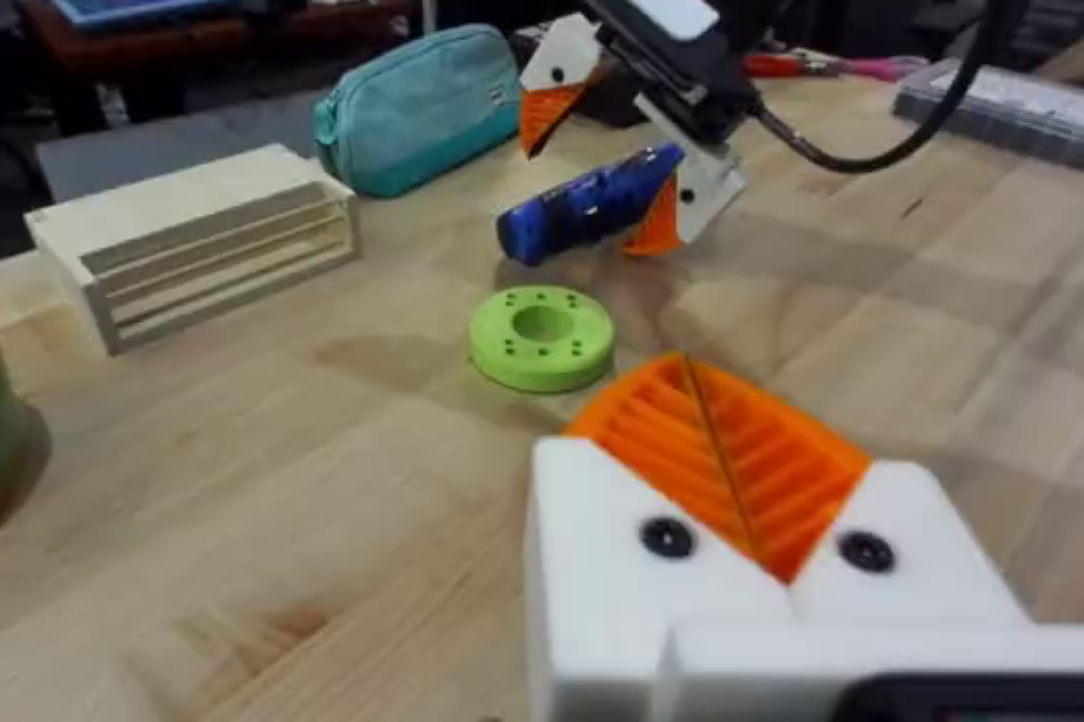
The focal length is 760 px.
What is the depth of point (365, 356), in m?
0.464
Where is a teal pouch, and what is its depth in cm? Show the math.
Position in the image: (419, 109)
Edge pixels: (389, 52), (447, 169)
Apparent span = √((447 - 389)² + (169 - 52)²) = 131 px
True span ≈ 10.5 cm
Distance from the camera = focal length × true span / apparent span = 760 × 10.5 / 131 = 60.9 cm
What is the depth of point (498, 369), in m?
0.436
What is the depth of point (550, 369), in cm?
42.9
